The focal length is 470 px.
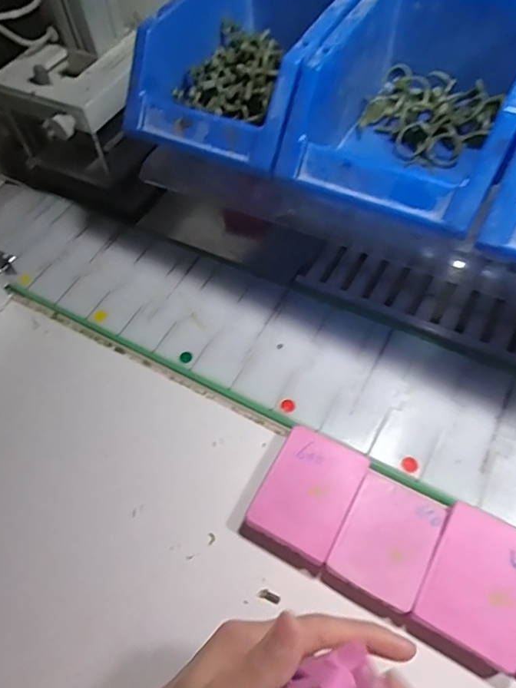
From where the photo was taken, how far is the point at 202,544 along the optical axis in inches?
12.55

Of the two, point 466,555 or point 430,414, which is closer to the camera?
point 466,555

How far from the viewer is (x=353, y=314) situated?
413 mm

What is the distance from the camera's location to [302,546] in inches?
11.90

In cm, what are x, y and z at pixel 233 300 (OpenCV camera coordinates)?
(-2.3, -3.8, 42.5)

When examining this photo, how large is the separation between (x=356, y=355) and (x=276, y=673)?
24.7 cm

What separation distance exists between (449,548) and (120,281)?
34.1 centimetres

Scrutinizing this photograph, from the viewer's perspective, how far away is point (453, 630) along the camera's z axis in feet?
0.89

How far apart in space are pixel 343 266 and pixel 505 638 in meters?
0.31

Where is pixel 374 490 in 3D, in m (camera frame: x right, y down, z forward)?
(0.077, 0.098, 0.318)

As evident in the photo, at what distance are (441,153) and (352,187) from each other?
0.09 meters

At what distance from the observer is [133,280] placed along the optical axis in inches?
17.34

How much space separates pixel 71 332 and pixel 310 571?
0.940 ft

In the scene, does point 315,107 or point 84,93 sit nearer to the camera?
point 315,107

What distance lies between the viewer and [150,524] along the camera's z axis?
1.072 ft

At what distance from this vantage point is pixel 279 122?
301 millimetres

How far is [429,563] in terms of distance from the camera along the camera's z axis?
0.29 meters

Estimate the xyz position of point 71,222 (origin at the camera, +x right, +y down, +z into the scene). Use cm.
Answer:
(-19.8, -12.8, 49.6)

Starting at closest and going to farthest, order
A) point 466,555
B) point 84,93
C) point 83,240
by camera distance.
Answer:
point 466,555, point 84,93, point 83,240

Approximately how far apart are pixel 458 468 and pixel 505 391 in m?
0.07

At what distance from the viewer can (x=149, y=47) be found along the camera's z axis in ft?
1.08

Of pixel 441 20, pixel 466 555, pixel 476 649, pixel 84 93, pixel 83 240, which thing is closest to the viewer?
pixel 476 649
